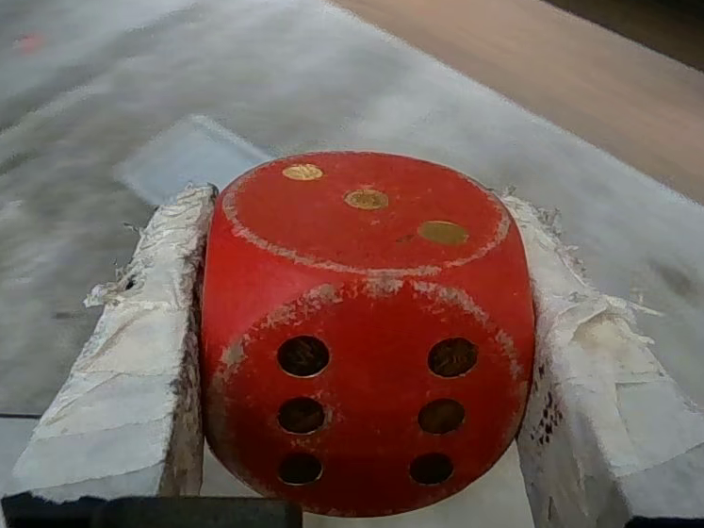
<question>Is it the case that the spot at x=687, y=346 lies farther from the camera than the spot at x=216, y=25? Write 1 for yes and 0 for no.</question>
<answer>0</answer>
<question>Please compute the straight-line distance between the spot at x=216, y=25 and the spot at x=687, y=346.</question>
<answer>About 99.3 centimeters</answer>
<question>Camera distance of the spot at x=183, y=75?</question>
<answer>About 110.1 centimeters</answer>
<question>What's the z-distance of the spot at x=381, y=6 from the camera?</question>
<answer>About 125.3 centimeters</answer>
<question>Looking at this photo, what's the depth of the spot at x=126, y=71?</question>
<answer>About 110.6 centimeters</answer>
